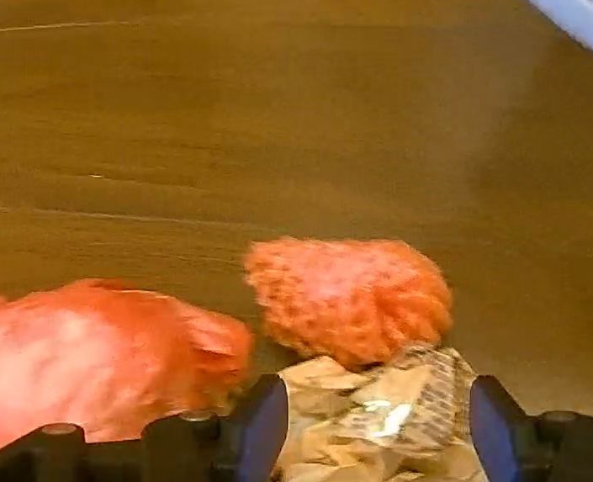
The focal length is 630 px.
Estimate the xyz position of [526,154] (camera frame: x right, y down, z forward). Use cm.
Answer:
(11.1, -4.3, 29.7)

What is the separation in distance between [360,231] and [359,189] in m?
0.023

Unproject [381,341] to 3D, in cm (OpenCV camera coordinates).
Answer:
(2.8, 3.4, 21.5)

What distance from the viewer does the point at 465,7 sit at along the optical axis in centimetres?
35.8

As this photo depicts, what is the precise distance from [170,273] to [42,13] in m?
0.254

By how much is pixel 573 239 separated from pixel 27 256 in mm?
265

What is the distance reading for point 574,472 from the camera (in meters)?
0.081

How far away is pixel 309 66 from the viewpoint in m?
0.346

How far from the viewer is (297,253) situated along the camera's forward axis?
231 mm

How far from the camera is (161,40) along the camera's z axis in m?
0.376

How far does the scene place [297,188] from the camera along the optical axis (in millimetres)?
304

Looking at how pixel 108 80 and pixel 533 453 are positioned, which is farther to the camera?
pixel 108 80

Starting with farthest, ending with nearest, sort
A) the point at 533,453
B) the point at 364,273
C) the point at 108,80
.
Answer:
the point at 108,80 > the point at 364,273 > the point at 533,453

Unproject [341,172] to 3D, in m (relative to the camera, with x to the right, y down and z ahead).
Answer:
(0.021, -0.033, 0.306)

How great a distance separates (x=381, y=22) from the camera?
1.175ft

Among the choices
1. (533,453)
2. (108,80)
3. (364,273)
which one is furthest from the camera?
(108,80)

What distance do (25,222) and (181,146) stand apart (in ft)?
0.303

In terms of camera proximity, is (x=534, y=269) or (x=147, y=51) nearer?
(x=534, y=269)

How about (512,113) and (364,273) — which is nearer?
(364,273)

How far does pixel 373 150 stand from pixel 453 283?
81 mm

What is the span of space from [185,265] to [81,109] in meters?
0.133

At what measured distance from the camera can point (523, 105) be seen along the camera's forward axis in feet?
1.026

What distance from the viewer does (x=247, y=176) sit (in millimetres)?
312
